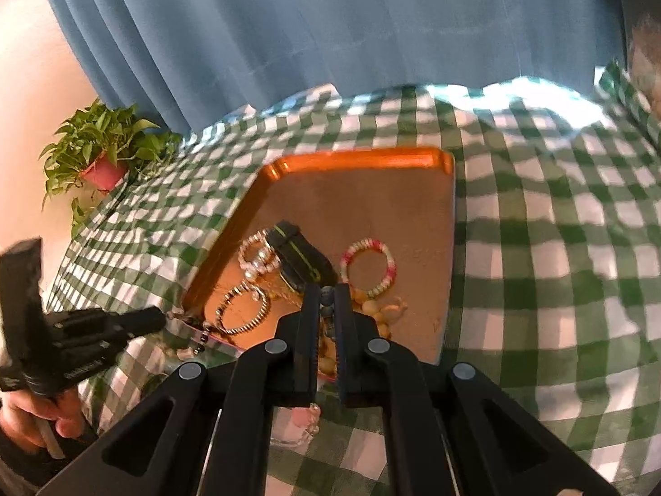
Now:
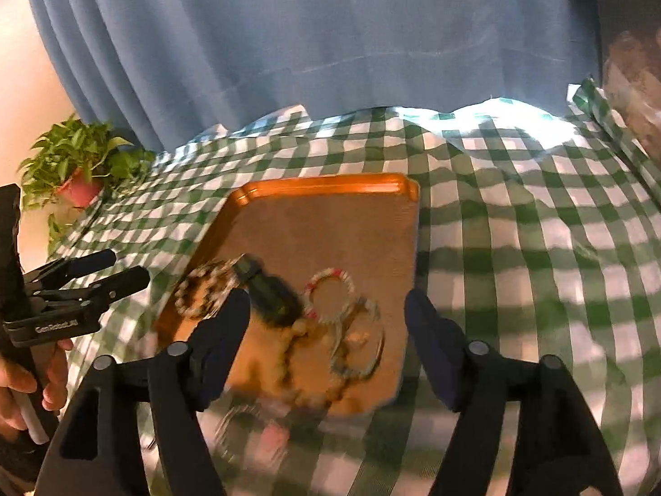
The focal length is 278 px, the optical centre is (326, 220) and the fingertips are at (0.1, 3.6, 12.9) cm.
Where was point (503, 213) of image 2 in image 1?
[538, 187]
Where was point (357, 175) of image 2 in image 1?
[391, 149]
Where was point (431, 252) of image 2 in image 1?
[468, 222]
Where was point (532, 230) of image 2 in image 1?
[566, 205]
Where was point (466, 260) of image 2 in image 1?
[503, 231]
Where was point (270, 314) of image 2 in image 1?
[305, 281]
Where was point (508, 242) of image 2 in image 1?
[543, 215]
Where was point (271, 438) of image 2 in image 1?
[302, 413]
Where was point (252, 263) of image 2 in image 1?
[287, 228]
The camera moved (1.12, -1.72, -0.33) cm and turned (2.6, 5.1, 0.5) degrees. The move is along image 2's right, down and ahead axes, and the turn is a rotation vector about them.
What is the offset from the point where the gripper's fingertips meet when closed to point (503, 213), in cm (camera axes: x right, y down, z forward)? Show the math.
In image 1: (538, 187)
Lens distortion: too large to triangulate
Depth by eye ≈ 23.5 cm
Right of the camera ≈ 17.6 cm
Down from the camera ≈ -0.6 cm
Offset = (right, down, depth) − fingertips = (17.6, -0.6, 23.5) − (0.1, 3.6, 12.9) = (17.5, -4.2, 10.6) cm
Between the fingers? no
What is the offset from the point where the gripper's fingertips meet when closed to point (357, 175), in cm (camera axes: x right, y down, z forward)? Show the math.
In image 1: (391, 149)
Lens distortion: too large to triangulate
Depth by eye ≈ 32.8 cm
Right of the camera = (x − centre x) × depth ÷ focal length = (357 − 326) × 32.8 ÷ 278 = 3.7 cm
Down from the camera = (y − centre y) × depth ÷ focal length = (175 − 220) × 32.8 ÷ 278 = -5.3 cm
Offset = (right, down, depth) − fingertips = (3.7, -5.3, 32.8) − (0.1, 3.6, 12.9) = (3.6, -8.9, 19.9) cm
Between the fingers? no
